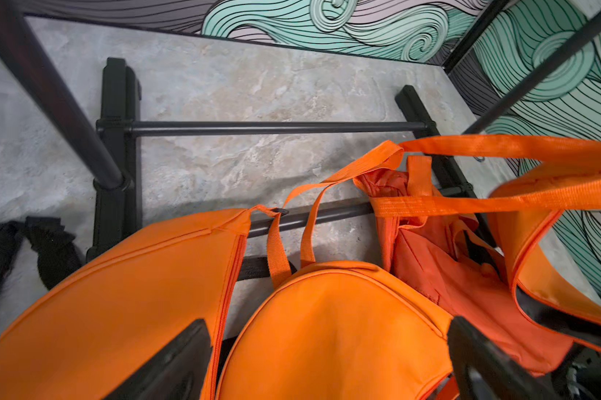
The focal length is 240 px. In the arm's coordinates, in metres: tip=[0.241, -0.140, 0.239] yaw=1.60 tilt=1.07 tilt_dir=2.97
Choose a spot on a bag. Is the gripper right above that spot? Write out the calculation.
Bag: at (552, 192)
Where the gripper would land: (264, 341)
Error right in the image ≈ 0.211 m
Error up in the image ≈ 0.103 m
Image right, in the arm's axes = (cos(yaw), sin(yaw)) = (cos(1.60), sin(1.60)) = (-0.029, 1.000)
Image up, in the arm's axes = (-sin(yaw), cos(yaw)) = (-1.000, -0.029)
Move = error right · image right + error up · image up = 0.211 · (-0.029, 1.000) + 0.103 · (-1.000, -0.029) = (-0.109, 0.208) m
New position = tip + move = (0.241, -0.140) + (-0.109, 0.208) = (0.132, 0.068) m
Length of the move = √((-0.109)² + 0.208²) = 0.235 m
Lined up (within 0.02 m)? 0.235 ≥ 0.02, so no
